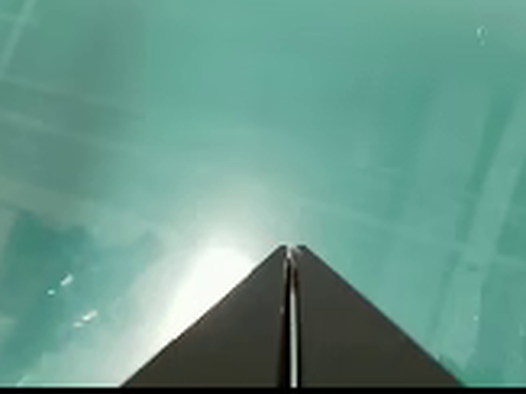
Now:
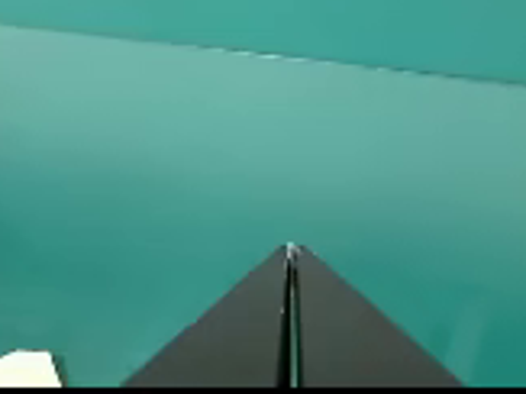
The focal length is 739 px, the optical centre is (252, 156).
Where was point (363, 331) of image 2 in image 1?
on the gripper
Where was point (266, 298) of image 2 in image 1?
on the gripper
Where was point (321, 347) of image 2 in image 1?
on the gripper
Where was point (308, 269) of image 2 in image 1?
on the gripper
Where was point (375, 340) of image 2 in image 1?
on the gripper
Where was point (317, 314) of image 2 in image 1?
on the gripper
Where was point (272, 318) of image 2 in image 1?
on the gripper
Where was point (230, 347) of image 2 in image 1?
on the gripper
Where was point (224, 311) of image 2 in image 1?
on the gripper
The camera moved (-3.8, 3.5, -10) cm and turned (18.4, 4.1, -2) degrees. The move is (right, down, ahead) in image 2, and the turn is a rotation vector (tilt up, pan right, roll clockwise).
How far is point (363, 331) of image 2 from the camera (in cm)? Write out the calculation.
Same point in image 1: it moves with the camera, so can't triangulate
Estimated depth ≈ 12.2 cm
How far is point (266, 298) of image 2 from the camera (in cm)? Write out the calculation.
Same point in image 1: it moves with the camera, so can't triangulate
Estimated depth ≈ 13.7 cm
